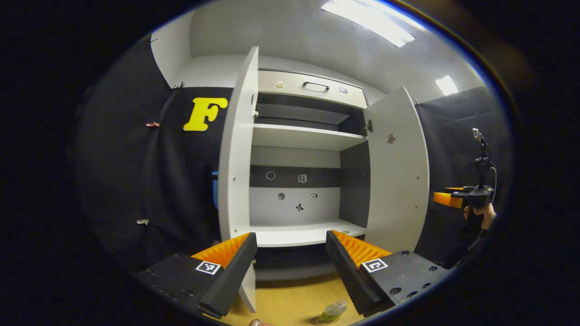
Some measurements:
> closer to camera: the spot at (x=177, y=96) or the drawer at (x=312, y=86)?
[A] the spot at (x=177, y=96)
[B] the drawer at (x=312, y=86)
B
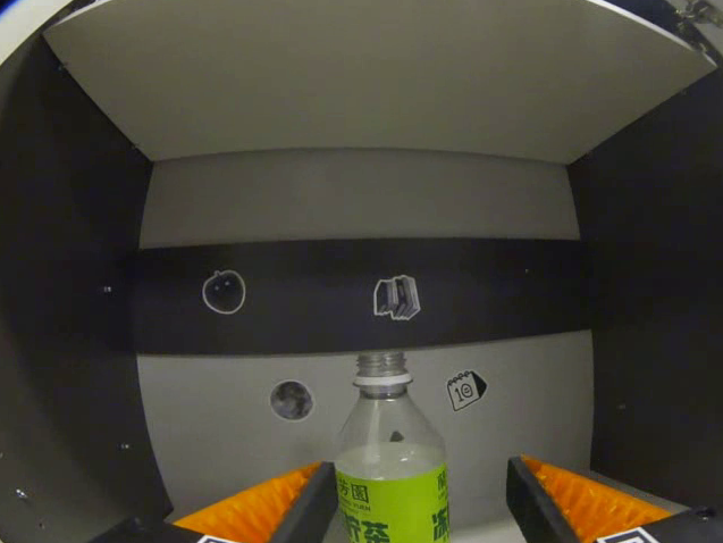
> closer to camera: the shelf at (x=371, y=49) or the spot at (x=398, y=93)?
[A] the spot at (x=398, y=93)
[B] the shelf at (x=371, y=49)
B
